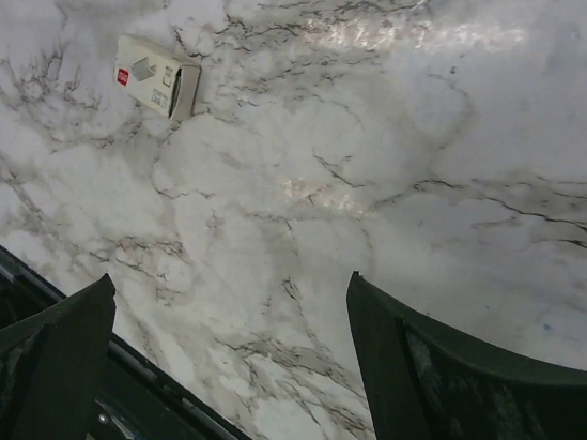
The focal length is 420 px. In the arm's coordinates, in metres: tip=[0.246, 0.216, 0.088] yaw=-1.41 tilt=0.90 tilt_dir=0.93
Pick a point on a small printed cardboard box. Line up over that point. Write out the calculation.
Small printed cardboard box: at (160, 78)
Going straight down, the gripper lands at: (335, 241)
Error right in the image ≈ -0.101 m
Error up in the image ≈ 0.079 m
Image right, in the arm's axes = (cos(yaw), sin(yaw)) = (cos(-1.41), sin(-1.41)) = (0.160, -0.987)
Image up, in the arm's axes = (-sin(yaw), cos(yaw)) = (0.987, 0.160)
Move = error right × image right + error up × image up = -0.101 × (0.160, -0.987) + 0.079 × (0.987, 0.160) = (0.062, 0.112) m
Target = tip + move = (0.246, 0.216) + (0.062, 0.112) = (0.308, 0.328) m
Length of the move = √(0.062² + 0.112²) = 0.128 m
Lined up before the move (within 0.02 m)? 0.128 ≥ 0.02, so no
